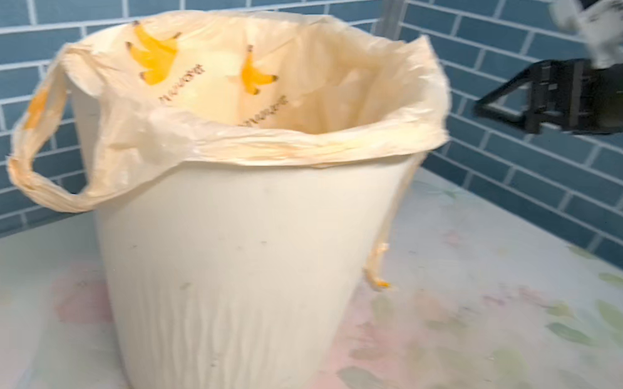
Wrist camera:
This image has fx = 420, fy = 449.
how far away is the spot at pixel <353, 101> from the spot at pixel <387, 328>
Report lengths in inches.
Estimated: 11.2 inches.

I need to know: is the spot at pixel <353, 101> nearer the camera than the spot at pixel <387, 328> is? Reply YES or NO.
YES.

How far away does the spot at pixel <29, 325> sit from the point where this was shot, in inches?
The camera is 16.4 inches from the spot at pixel <29, 325>.

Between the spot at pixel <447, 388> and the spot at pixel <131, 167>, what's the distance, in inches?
It's about 16.5 inches.

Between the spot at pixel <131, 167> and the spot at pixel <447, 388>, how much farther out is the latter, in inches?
by 11.1 inches

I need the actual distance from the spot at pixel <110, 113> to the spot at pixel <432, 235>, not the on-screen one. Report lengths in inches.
Close to 23.4 inches.

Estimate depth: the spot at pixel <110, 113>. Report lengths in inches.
Somewhere near 8.0 inches.

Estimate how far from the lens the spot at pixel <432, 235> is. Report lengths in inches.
Roughly 28.3 inches.

